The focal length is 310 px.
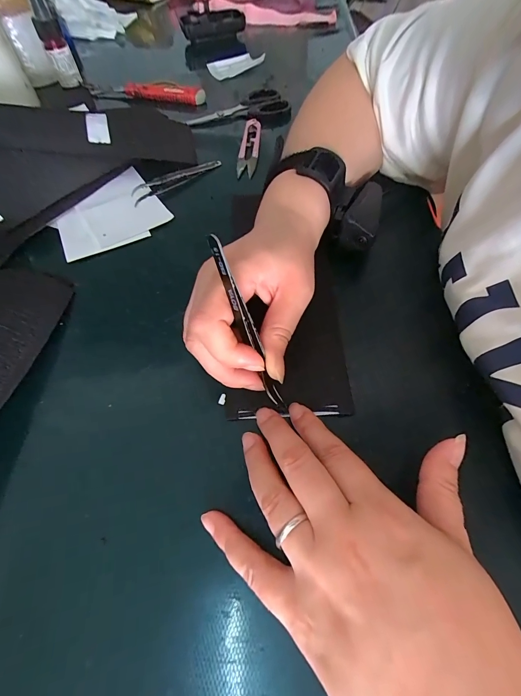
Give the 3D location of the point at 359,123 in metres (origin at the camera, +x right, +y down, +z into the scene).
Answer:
(0.090, -0.204, 0.281)

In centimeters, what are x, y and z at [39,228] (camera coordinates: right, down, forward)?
(-21.3, -11.5, 29.8)

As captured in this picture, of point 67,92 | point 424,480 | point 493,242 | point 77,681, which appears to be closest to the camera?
point 424,480

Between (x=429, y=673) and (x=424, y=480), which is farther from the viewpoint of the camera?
(x=424, y=480)

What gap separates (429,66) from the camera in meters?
0.23

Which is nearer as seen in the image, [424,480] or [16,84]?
[424,480]

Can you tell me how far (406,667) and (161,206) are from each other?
367 millimetres

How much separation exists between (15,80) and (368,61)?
1.338ft

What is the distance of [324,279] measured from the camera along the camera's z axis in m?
0.29

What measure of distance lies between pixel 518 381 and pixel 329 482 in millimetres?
128

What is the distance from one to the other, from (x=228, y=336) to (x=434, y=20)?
0.29 meters

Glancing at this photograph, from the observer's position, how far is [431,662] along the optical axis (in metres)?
0.10

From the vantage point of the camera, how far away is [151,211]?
0.32 meters

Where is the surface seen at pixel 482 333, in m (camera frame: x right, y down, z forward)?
(0.139, -0.009, 0.194)

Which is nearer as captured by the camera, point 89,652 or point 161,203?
point 89,652

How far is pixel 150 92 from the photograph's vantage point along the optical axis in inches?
16.65

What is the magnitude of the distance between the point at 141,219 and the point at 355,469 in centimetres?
29.3

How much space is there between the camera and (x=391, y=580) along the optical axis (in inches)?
4.49

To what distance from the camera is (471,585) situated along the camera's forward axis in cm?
11.6

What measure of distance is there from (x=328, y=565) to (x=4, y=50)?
586 mm

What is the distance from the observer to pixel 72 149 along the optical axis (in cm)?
30.9

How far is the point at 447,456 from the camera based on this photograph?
6.41 inches

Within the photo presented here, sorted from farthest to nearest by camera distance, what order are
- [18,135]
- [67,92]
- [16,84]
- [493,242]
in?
[67,92] → [16,84] → [18,135] → [493,242]
